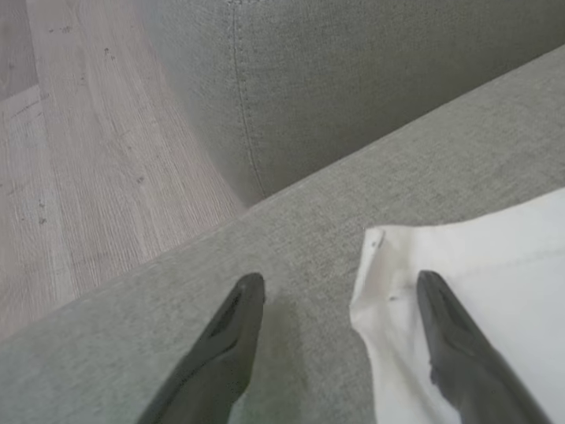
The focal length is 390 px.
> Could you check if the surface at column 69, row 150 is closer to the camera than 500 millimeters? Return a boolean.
False
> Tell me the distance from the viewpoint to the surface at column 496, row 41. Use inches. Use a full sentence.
Seen from the camera, the surface at column 496, row 41 lies at a depth of 10.7 inches.
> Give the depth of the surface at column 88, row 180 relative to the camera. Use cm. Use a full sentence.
Seen from the camera, the surface at column 88, row 180 lies at a depth of 65.9 centimeters.
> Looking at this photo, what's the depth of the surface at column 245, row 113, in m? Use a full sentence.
Along the camera's viewing axis, the surface at column 245, row 113 is 0.285 meters out.
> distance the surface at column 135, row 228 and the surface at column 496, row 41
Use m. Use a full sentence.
The straight-line distance between the surface at column 135, row 228 and the surface at column 496, row 41 is 0.507 meters.
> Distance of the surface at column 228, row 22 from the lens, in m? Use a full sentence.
The estimated depth of the surface at column 228, row 22 from the camera is 0.256 meters.
